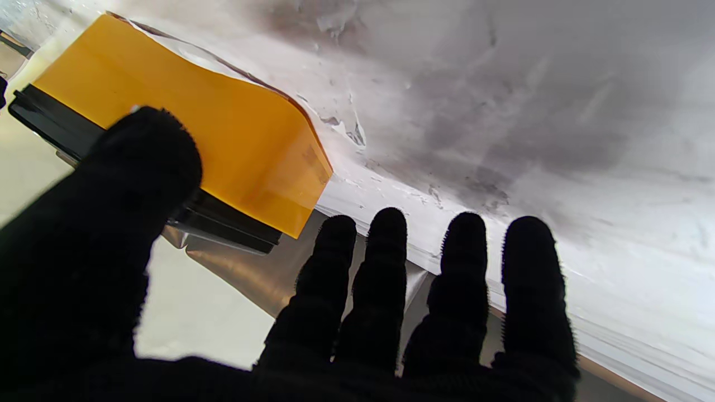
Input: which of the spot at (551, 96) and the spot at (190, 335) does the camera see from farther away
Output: the spot at (190, 335)
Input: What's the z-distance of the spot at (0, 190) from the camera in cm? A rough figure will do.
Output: 62 cm
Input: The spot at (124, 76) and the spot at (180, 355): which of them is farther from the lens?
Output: the spot at (180, 355)
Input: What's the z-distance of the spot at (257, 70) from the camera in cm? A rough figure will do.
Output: 15 cm
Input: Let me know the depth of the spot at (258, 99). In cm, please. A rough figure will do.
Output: 15 cm
